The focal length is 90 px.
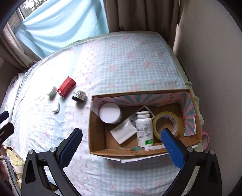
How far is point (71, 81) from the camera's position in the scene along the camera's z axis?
41.0cm

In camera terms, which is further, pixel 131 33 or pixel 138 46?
pixel 131 33

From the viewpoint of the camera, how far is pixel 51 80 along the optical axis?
484 mm

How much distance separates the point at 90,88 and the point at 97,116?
0.567ft

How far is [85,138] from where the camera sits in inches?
12.92

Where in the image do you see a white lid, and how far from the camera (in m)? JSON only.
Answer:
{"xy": [109, 113], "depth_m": 0.293}

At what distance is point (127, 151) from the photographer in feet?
0.76

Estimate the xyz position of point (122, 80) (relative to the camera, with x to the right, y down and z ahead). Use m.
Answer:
(0.006, -0.100, 0.396)

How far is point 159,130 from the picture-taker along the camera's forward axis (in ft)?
0.98

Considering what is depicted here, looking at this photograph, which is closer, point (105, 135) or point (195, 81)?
point (105, 135)

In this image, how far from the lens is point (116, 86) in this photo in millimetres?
390

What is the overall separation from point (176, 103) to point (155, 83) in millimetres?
124

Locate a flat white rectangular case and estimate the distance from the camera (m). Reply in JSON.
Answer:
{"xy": [123, 132], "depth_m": 0.298}

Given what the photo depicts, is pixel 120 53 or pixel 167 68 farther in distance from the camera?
pixel 120 53

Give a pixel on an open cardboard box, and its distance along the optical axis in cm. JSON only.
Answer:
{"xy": [97, 131], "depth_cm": 27.4}

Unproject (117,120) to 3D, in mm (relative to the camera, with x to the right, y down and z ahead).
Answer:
(-12, 56, 288)

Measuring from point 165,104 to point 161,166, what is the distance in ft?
0.76

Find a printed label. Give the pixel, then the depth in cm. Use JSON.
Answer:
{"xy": [143, 128], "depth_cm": 25.0}

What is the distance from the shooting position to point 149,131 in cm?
24.8

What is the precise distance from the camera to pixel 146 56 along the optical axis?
0.43 m

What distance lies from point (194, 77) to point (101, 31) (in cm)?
94.9
